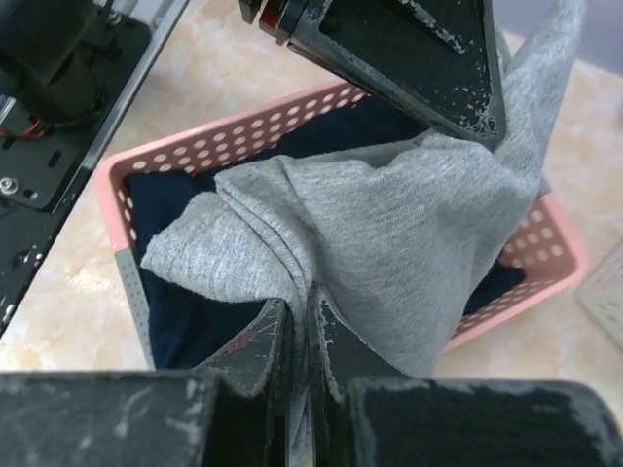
What is the distance between the camera and the pink basket near column 111, row 186? A rough figure will do. -> It's roughly 28 centimetres from the lens.
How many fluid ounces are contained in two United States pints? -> Two United States pints contain 32 United States fluid ounces.
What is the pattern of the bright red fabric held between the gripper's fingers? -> The fabric held between the gripper's fingers is grey rather than bright red.
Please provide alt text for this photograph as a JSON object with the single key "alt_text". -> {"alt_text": "A robotic gripper pinches a piece of fabric above a perforated container on a pale surface."}
Please identify which of the spot at column 336, row 106 and the grey garment near column 389, row 224 is nearest the camera. -> That would be the grey garment near column 389, row 224.
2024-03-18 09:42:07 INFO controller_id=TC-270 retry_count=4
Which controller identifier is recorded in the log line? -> TC-270
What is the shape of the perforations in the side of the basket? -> Small and round
